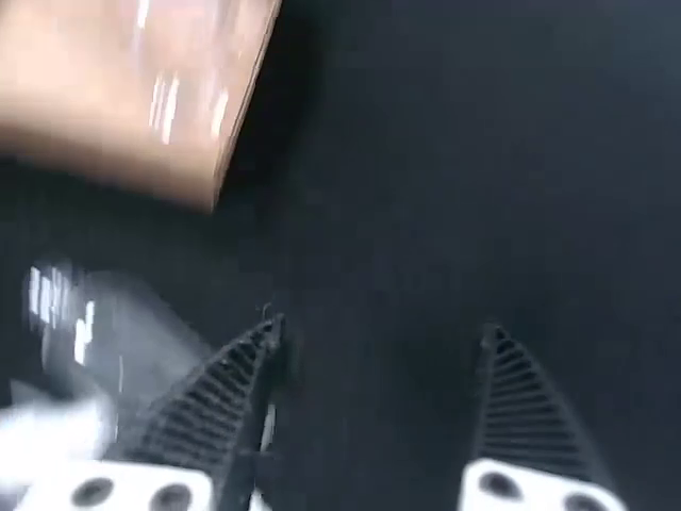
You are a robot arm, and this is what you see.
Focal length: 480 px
the spot at pixel column 466, row 79 camera range (cm) = 28.4
the spot at pixel column 536, row 98 camera range (cm) = 29.3
the spot at pixel column 598, row 138 camera range (cm) = 29.7
the spot at pixel column 661, row 45 camera range (cm) = 32.9
the spot at pixel column 96, row 485 camera range (cm) = 7.5
